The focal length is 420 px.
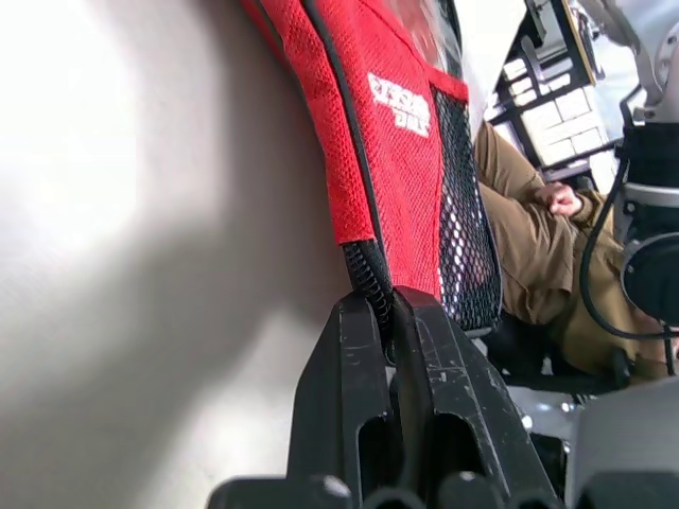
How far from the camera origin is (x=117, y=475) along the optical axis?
0.357 feet

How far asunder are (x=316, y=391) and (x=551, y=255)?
0.971 metres

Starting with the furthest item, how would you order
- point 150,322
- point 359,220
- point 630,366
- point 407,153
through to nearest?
point 630,366 > point 407,153 > point 150,322 > point 359,220

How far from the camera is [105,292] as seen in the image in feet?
0.372

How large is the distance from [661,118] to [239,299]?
0.265 meters

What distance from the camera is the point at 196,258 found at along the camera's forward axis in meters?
0.135

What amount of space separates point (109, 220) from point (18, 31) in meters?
0.053

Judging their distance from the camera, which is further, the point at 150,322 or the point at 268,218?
the point at 268,218

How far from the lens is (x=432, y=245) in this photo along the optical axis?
0.155 metres

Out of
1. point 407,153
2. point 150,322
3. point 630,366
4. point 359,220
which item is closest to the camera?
point 359,220

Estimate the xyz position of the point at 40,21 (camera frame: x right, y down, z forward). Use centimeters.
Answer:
(-8.1, -6.5, 11.0)

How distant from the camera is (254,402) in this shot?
0.142 m

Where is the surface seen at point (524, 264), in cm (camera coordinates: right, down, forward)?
(40.3, 0.9, 91.6)

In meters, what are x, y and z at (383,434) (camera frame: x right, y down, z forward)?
(0.006, 0.025, 0.061)

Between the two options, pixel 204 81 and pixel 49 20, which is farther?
pixel 204 81

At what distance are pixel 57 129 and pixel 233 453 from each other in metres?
0.108

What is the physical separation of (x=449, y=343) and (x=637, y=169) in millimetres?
266

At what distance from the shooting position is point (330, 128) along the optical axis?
4.00 inches

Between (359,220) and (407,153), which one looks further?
(407,153)

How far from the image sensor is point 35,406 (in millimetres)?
99

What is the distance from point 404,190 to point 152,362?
0.098 metres

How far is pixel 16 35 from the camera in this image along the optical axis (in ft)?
0.346

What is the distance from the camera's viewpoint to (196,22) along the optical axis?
0.152 metres
